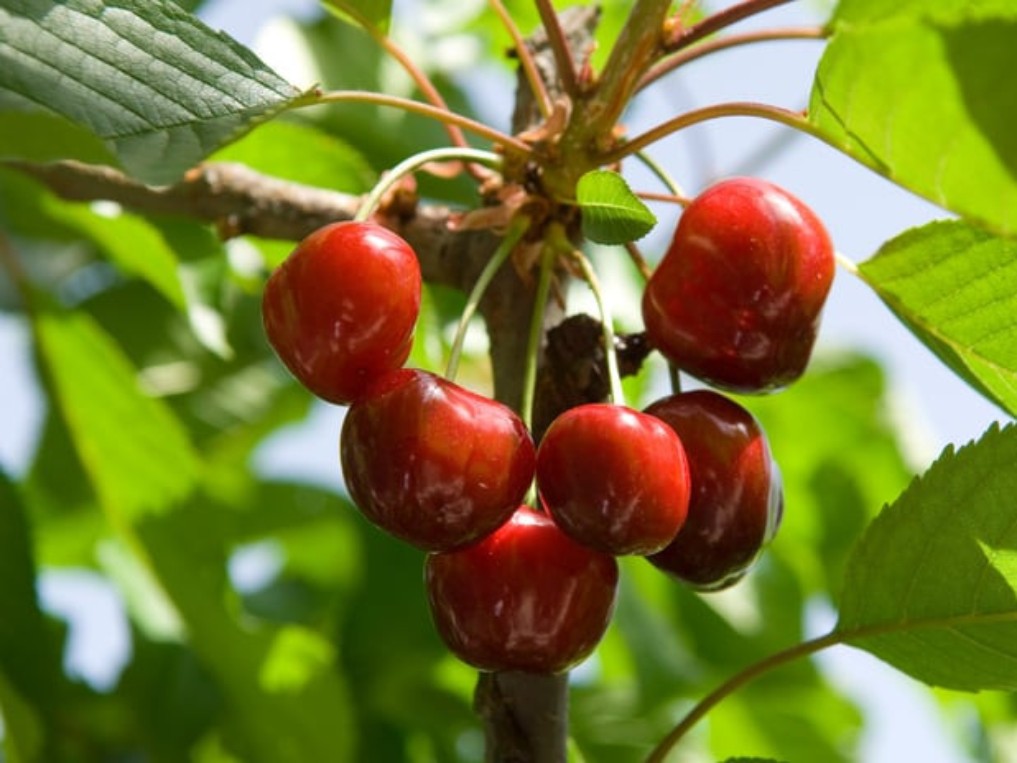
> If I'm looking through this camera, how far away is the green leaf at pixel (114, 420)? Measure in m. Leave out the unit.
0.428
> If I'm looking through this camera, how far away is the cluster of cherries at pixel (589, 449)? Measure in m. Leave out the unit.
0.261
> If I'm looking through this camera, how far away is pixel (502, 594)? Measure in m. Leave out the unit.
0.266
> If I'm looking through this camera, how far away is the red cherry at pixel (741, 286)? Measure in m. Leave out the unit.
0.274
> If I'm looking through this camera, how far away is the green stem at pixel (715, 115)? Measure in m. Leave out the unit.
0.288
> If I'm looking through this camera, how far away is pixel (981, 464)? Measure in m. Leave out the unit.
0.274
